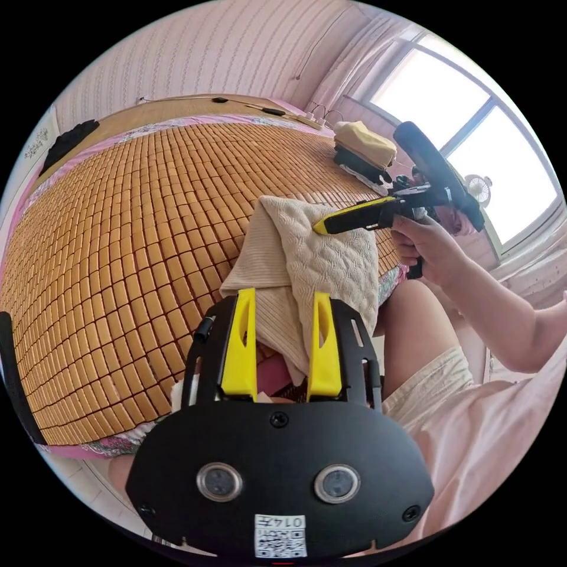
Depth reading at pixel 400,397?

226 millimetres

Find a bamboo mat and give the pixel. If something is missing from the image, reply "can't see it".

148,207

